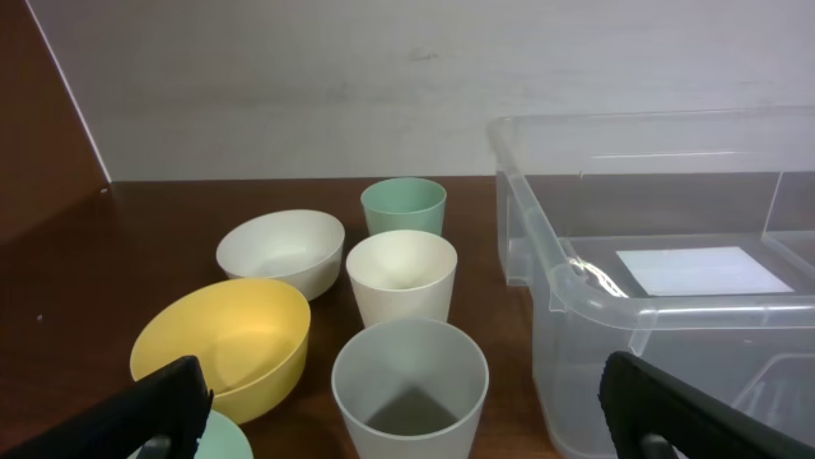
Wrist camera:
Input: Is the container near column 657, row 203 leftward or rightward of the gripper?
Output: right
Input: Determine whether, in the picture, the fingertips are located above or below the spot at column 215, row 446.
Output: Above
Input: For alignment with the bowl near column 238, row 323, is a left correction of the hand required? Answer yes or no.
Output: Yes
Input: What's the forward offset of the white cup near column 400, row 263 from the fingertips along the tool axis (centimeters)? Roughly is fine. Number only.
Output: 21
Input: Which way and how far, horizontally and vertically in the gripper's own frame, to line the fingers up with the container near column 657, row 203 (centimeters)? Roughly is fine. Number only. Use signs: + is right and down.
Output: 25, 9
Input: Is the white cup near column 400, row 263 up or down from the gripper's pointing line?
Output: down
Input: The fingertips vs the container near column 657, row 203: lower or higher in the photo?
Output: Lower
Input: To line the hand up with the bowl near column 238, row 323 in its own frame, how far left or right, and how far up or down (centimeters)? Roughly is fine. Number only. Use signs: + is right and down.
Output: -14, 15
